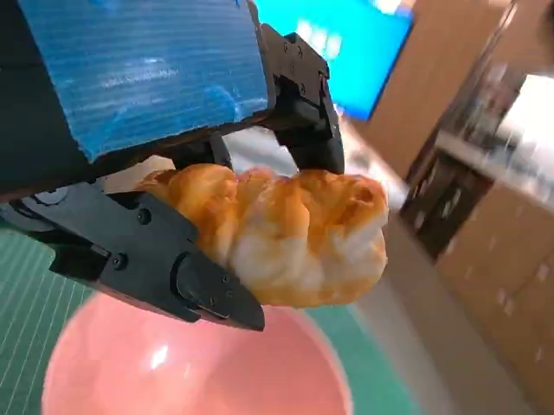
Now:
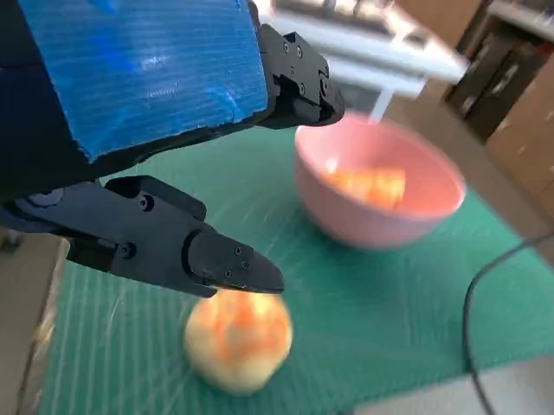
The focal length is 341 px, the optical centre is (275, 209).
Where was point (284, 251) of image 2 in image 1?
out of view
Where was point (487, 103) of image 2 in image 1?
[437, 224]
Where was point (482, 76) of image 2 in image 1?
[431, 198]
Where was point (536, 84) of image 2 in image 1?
[478, 212]
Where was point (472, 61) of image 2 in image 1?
[419, 187]
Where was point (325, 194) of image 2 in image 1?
out of view
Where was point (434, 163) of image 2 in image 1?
[314, 347]
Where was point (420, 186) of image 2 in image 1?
[292, 380]
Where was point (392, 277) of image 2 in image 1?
out of view
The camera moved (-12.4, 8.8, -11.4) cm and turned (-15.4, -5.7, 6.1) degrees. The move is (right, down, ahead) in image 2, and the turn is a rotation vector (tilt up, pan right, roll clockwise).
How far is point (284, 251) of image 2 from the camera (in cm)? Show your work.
Match in image 1: out of view, so can't triangulate
Estimated depth ≈ 35.9 cm
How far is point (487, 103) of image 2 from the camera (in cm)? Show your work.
Match in image 1: (437, 224)
Lens distortion: small
With the camera's turn undone = (437, 224) rotated by (15.4, 5.7, -6.1) degrees = (483, 108)
Disparity in y = 108 − 103 = 5 px, too small to triangulate
Estimated depth ≈ 273.8 cm
